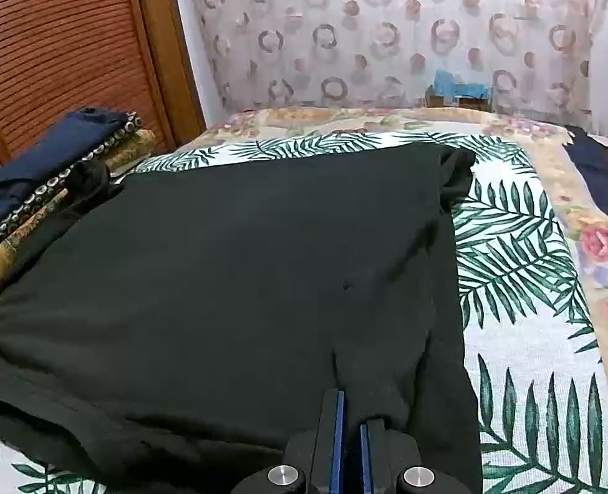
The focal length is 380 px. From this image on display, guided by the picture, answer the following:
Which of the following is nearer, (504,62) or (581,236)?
(581,236)

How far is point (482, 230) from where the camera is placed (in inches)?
9.89

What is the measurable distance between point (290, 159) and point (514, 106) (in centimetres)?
178.2

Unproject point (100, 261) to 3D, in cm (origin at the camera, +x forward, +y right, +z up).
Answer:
(29.6, -17.2, -0.7)

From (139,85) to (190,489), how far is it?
4.664ft

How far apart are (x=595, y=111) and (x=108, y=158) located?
6.803ft

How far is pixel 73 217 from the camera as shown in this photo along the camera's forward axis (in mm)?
389

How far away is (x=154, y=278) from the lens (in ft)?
0.825

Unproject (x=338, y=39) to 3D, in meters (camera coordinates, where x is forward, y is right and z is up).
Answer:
(1.837, 0.146, 1.096)

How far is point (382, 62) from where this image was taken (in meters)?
1.836

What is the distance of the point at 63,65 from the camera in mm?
926

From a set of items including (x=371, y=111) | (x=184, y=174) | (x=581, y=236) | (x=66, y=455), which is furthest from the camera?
(x=371, y=111)

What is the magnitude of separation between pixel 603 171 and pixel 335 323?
1.066 m

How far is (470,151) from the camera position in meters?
0.332

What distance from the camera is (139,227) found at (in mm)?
322

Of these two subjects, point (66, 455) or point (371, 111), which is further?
point (371, 111)

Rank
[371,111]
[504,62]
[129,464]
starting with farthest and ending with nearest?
[504,62] → [371,111] → [129,464]

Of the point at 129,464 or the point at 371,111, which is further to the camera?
the point at 371,111

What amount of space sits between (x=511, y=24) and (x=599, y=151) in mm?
922

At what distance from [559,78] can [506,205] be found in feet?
5.938

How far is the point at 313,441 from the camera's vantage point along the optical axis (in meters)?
0.087

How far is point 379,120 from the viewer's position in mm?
1267

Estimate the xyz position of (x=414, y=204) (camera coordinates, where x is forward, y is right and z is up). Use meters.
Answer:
(0.265, 0.076, 0.031)
